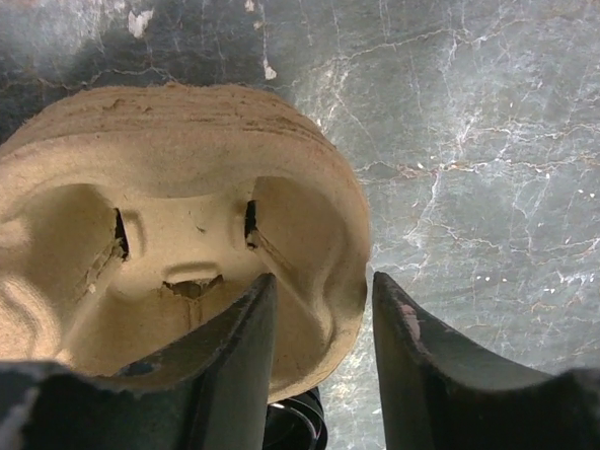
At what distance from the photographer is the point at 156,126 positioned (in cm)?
10.4

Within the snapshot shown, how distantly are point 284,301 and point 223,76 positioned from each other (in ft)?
0.288

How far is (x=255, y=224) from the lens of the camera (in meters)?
0.162

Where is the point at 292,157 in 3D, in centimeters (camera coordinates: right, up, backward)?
(-0.2, 1.7, -10.9)

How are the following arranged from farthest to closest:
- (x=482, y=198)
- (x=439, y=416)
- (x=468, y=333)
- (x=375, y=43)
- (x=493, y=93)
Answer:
(x=468, y=333)
(x=482, y=198)
(x=493, y=93)
(x=375, y=43)
(x=439, y=416)

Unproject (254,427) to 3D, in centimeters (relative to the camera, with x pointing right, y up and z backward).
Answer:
(-1.0, -4.7, -10.2)

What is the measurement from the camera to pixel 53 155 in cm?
9.7

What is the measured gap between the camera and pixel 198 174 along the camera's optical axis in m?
0.106

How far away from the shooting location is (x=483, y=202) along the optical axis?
231mm

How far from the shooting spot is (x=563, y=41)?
189mm

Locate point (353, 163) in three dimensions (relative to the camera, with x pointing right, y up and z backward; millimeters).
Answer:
(25, 28, -201)

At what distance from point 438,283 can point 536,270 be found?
7.1 cm

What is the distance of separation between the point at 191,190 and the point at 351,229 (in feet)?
0.145

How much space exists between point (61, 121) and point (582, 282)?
318mm

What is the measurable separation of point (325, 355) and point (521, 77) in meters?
0.153

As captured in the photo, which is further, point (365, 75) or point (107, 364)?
point (365, 75)

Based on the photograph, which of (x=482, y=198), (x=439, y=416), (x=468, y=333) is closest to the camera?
(x=439, y=416)

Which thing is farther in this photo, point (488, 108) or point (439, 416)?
point (488, 108)

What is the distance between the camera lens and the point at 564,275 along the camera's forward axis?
28.2 centimetres

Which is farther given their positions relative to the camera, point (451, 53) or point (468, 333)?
point (468, 333)

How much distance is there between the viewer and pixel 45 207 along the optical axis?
0.392ft

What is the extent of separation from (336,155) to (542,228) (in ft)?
0.627

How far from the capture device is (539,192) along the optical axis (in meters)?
0.236
